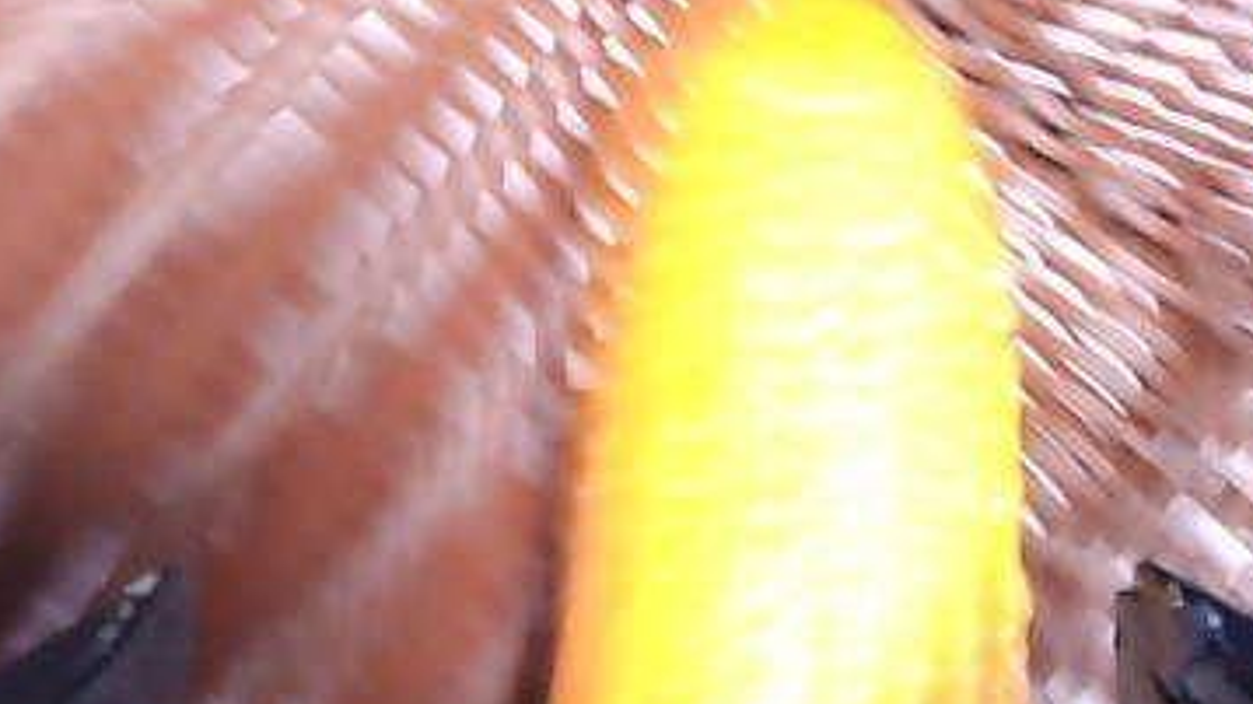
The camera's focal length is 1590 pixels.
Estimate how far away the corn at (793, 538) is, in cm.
13.7
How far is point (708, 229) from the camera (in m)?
0.148
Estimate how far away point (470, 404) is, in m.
0.169
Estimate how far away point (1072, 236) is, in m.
0.194
